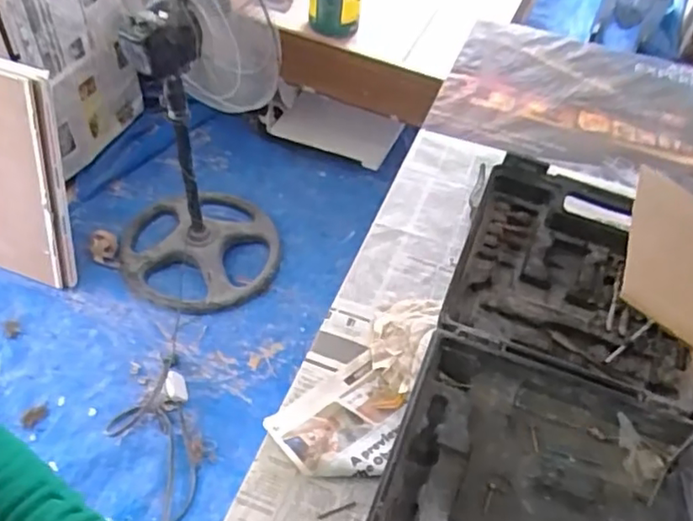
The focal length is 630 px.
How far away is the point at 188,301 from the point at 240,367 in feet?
0.84

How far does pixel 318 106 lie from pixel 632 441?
1682 mm

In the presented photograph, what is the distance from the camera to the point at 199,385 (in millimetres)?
1687

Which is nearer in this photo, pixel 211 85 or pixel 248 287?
pixel 211 85

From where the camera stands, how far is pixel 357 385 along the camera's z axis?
80.6 cm

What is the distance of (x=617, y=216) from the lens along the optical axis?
91.6cm

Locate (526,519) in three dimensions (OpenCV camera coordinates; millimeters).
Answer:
(201, 291, 688)

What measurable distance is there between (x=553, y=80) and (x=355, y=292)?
2.293 feet

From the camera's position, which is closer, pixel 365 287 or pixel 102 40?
pixel 365 287

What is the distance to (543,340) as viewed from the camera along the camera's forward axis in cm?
82.5

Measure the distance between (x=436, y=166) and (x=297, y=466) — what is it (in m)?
0.60

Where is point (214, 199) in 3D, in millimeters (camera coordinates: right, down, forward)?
(-444, -196, 2150)

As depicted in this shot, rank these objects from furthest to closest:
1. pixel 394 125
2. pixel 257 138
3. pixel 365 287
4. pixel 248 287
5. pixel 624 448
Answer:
pixel 257 138, pixel 394 125, pixel 248 287, pixel 365 287, pixel 624 448

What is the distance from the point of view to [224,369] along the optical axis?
1.73 meters

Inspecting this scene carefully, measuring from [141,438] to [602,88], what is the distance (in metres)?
1.32

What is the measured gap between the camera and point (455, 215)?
1034mm

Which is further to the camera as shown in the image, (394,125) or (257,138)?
(257,138)

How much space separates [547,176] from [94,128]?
1594 mm

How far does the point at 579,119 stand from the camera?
124.7 cm

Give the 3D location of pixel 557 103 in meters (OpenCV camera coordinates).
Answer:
(0.406, -0.298, 1.277)

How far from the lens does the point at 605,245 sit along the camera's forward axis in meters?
0.91

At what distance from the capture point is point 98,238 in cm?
189.1

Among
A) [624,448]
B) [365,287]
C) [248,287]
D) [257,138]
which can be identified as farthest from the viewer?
[257,138]
